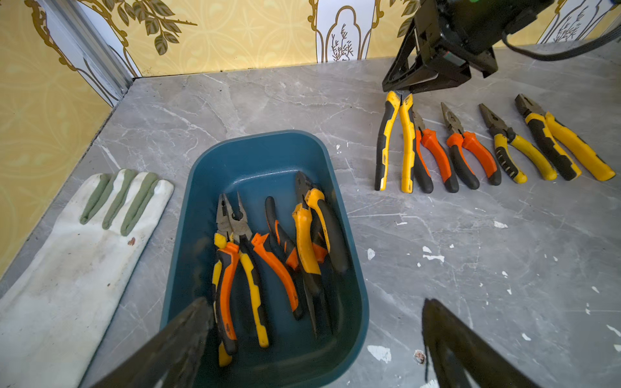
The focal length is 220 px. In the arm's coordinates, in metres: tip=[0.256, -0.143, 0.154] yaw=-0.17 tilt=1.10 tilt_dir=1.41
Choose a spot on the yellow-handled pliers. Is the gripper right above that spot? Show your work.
Yellow-handled pliers: at (503, 134)
Where the gripper would land: (315, 335)
Offset right in the image ≈ 0.290 m
Offset up in the image ≈ 0.243 m
Image right, in the arm's axes = (cos(yaw), sin(yaw)) = (cos(-0.17), sin(-0.17)) = (0.986, -0.169)
Image up, in the arm's axes = (-sin(yaw), cos(yaw)) = (0.169, 0.986)
Move = offset right · image right + offset up · image up = 0.290 · (0.986, -0.169) + 0.243 · (0.169, 0.986) = (0.327, 0.191) m
New position = tip + move = (0.256, -0.143) + (0.327, 0.191) = (0.583, 0.048) m
Length of the move = √(0.327² + 0.191²) = 0.379 m
Lined up (within 0.02 m)? 0.379 ≥ 0.02, so no
